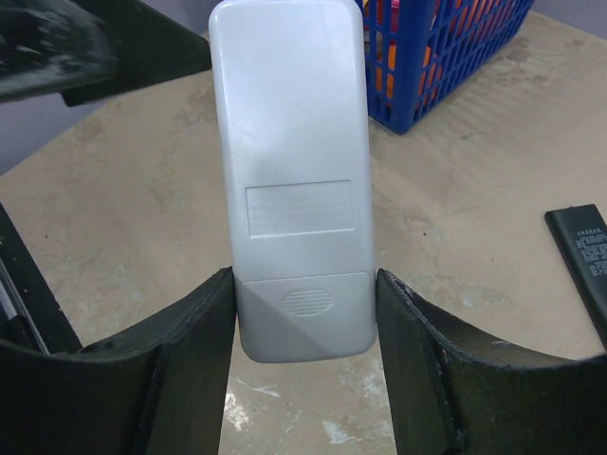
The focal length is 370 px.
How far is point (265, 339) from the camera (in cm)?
13.9
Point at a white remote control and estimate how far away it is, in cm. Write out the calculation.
Pixel: (294, 141)
Opposite edges: (226, 183), (370, 175)
Apparent size = sqrt((370 - 226)^2 + (183 - 175)^2) = 144 px
Actual size: about 5.1 cm
Distance = focal length * actual size / apparent size = 370 * 5.1 / 144 = 13.1 cm
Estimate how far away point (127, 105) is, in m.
0.540
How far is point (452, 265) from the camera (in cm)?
36.7
